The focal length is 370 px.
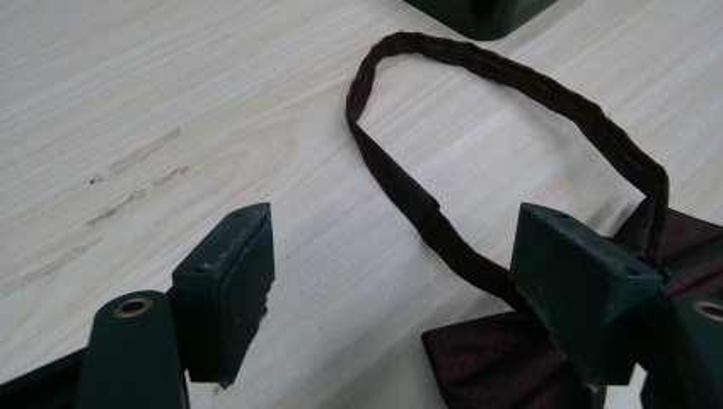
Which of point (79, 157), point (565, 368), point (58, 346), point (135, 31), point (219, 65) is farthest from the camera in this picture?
point (135, 31)

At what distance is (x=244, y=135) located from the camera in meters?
0.19

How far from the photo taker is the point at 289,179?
0.18 meters

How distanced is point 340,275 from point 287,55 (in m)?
0.14

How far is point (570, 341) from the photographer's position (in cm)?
7.8

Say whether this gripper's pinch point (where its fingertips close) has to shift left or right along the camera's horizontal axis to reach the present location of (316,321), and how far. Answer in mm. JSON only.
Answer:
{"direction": "left", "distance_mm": 27}

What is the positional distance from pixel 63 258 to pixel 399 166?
0.16 metres

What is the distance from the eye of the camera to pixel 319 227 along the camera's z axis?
16.5 cm

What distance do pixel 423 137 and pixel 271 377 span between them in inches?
5.01

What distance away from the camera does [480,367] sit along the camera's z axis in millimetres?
125

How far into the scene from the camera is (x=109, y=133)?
0.20m

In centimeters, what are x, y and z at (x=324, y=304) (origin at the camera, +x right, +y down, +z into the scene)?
(-1.5, 4.0, 14.8)

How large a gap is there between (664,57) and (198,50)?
27.1 centimetres

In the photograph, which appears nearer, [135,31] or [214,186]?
[214,186]

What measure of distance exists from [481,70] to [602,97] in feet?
0.21

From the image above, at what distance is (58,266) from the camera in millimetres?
165

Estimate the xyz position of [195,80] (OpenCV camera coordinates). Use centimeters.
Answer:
(-9.9, -7.3, 21.8)

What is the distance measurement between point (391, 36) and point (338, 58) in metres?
0.03

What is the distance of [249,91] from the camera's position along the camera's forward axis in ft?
0.69

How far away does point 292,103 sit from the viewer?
0.20 metres

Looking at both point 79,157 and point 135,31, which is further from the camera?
point 135,31

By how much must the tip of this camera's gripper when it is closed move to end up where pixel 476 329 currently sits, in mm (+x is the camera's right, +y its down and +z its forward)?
(31, 37, 18)

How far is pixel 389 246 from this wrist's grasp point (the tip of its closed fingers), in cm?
4.6

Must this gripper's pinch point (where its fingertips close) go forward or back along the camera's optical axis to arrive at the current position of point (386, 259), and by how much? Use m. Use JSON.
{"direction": "forward", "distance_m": 0.042}

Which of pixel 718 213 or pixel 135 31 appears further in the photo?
pixel 135 31

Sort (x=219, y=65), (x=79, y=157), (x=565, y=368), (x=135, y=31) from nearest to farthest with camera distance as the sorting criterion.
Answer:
1. (x=565, y=368)
2. (x=79, y=157)
3. (x=219, y=65)
4. (x=135, y=31)

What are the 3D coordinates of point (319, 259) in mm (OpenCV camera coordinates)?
(-18, 23, 157)
